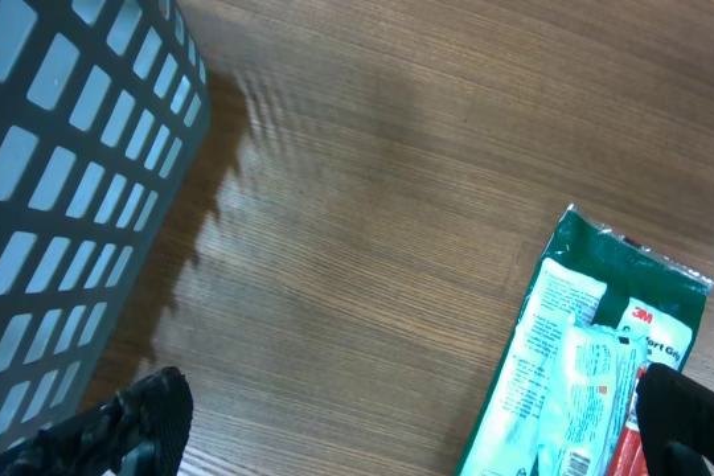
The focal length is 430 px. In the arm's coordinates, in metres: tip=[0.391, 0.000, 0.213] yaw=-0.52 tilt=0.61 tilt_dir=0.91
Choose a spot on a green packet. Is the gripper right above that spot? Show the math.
Green packet: at (606, 283)
Where the gripper would land: (384, 328)
Offset right in the picture: about 0.165 m
Offset up in the picture: about 0.034 m
Picture right, in the arm's axes = (cos(yaw), sin(yaw)) = (cos(-0.52), sin(-0.52)) = (0.868, -0.497)
Picture up, in the arm's axes = (-sin(yaw), cos(yaw)) = (0.497, 0.868)
Move = offset right * picture right + offset up * picture up = 0.165 * (0.868, -0.497) + 0.034 * (0.497, 0.868) = (0.160, -0.052) m
Goal = tip + move = (0.391, 0.000) + (0.160, -0.052) = (0.551, -0.052) m
Distance to move = sqrt(0.160^2 + (-0.052)^2) = 0.168 m
Lined up (within 0.02 m)? 0.168 >= 0.02, so no
